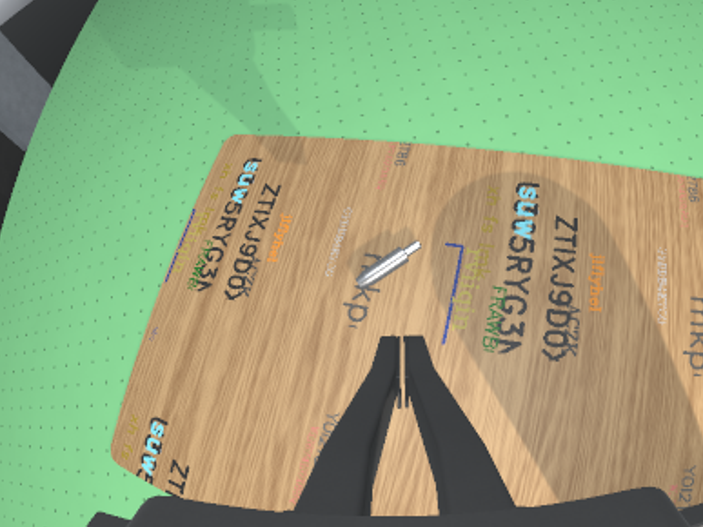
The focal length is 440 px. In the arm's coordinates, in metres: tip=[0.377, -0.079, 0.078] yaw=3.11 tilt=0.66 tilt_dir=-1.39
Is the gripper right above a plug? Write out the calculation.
Plug: pixel (386, 266)
Where the gripper would land if lowered straight down: (426, 379)
Gap right in the image ≈ -0.020 m
Gap up in the image ≈ 0.064 m
Image right, in the arm's axes = (cos(yaw), sin(yaw)) = (cos(3.11), sin(3.11)) = (-1.000, 0.032)
Image up, in the arm's axes = (-sin(yaw), cos(yaw)) = (-0.032, -1.000)
Move = gap right × image right + gap up × image up = -0.020 × (-1.000, 0.032) + 0.064 × (-0.032, -1.000) = (0.018, -0.065) m
New position = tip + move = (0.377, -0.079) + (0.018, -0.065) = (0.395, -0.144) m
Length of the move = √(0.018² + (-0.065)²) = 0.067 m
Lined up (within 0.02 m)? 0.067 ≥ 0.02, so no
